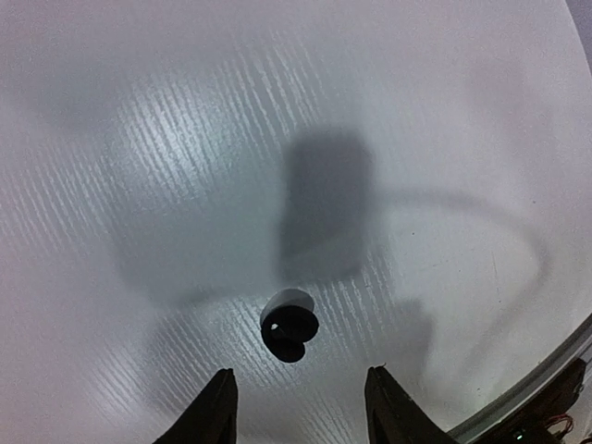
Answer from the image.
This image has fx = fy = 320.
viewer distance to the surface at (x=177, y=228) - 12.0 centimetres.
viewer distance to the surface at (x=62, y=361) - 12.0 centimetres.
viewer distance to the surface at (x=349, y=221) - 13.1 centimetres.
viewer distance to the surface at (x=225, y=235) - 12.4 centimetres.
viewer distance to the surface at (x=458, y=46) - 12.6 centimetres.
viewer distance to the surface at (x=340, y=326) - 14.0 centimetres.
